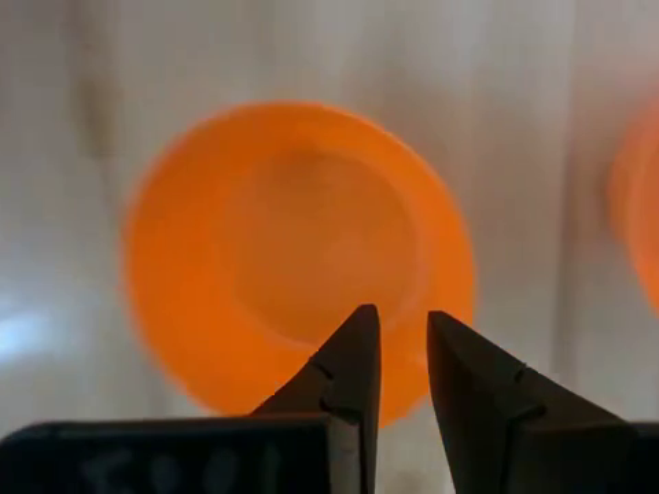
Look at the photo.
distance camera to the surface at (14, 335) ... 23.2 centimeters
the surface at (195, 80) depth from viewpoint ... 18.5 centimeters
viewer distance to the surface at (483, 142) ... 17.2 centimeters
